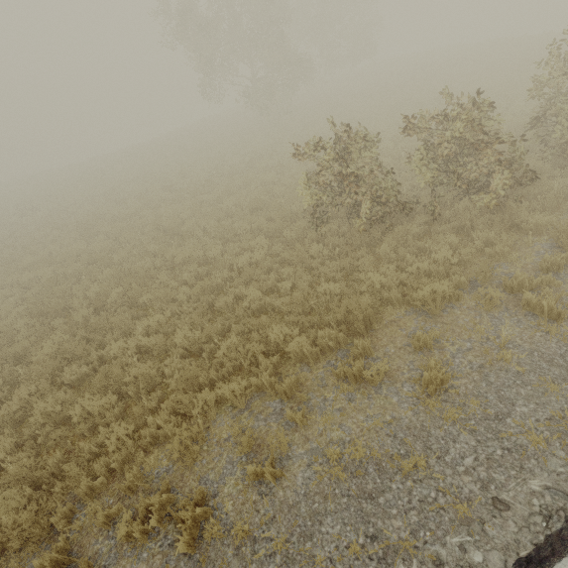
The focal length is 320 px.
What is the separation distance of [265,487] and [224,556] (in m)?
0.86

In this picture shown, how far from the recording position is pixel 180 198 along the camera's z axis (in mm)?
15766

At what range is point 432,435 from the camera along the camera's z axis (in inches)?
170

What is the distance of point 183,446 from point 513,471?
431 centimetres

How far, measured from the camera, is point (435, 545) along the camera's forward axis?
3.43 m

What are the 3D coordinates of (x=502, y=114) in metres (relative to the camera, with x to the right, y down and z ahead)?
(8.89, -6.93, 13.15)

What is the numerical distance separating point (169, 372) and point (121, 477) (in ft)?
6.19

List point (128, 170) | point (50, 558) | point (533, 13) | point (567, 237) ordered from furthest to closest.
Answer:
point (533, 13) > point (128, 170) > point (567, 237) > point (50, 558)

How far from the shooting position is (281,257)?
29.9 feet

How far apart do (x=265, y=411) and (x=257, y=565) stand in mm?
1953

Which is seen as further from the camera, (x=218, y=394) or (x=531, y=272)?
(x=531, y=272)

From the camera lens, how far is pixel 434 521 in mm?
3592

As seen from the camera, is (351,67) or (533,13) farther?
(533,13)

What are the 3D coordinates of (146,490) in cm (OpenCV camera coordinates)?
(-205, 306, 466)

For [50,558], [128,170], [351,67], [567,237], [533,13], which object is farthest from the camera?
[533,13]

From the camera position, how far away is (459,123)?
711cm

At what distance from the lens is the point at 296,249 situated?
8.34 meters

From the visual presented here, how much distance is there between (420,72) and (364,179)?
87.5 feet

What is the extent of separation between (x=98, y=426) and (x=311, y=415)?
3.81 metres

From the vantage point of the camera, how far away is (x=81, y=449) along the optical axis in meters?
5.43

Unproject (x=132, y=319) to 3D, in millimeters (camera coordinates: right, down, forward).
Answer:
(-4229, 990, 8739)
